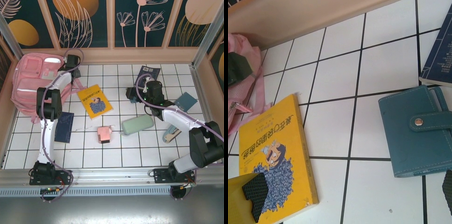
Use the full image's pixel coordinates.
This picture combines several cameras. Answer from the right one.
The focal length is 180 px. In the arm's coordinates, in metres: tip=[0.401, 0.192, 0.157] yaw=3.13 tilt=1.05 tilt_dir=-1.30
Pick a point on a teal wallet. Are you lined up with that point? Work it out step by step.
Teal wallet: pixel (425, 135)
Spot straight below the gripper: (412, 201)
Offset right in the picture ≈ 0.030 m
Offset up in the picture ≈ 0.066 m
Picture right, in the arm's axes = (cos(yaw), sin(yaw)) = (cos(3.13), sin(3.13)) = (-1.000, 0.012)
Picture up, in the arm's axes = (-sin(yaw), cos(yaw)) = (-0.012, -1.000)
Move = offset right × picture right + offset up × picture up = 0.030 × (-1.000, 0.012) + 0.066 × (-0.012, -1.000) = (-0.031, -0.066) m
Target = tip + move = (0.401, 0.192) + (-0.031, -0.066) = (0.370, 0.126) m
Length of the move = √((-0.031)² + (-0.066)²) = 0.073 m
Lined up (within 0.02 m)? 0.073 ≥ 0.02, so no
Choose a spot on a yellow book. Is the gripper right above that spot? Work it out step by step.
Yellow book: pixel (276, 158)
Spot straight below the gripper: (412, 201)
Offset right in the picture ≈ -0.208 m
Offset up in the picture ≈ 0.074 m
Picture right, in the arm's axes = (cos(yaw), sin(yaw)) = (cos(3.13), sin(3.13)) = (-1.000, 0.012)
Picture up, in the arm's axes = (-sin(yaw), cos(yaw)) = (-0.012, -1.000)
Move = offset right × picture right + offset up × picture up = -0.208 × (-1.000, 0.012) + 0.074 × (-0.012, -1.000) = (0.207, -0.076) m
Target = tip + move = (0.401, 0.192) + (0.207, -0.076) = (0.608, 0.116) m
Length of the move = √(0.207² + (-0.076)²) = 0.221 m
Lined up (within 0.02 m)? 0.221 ≥ 0.02, so no
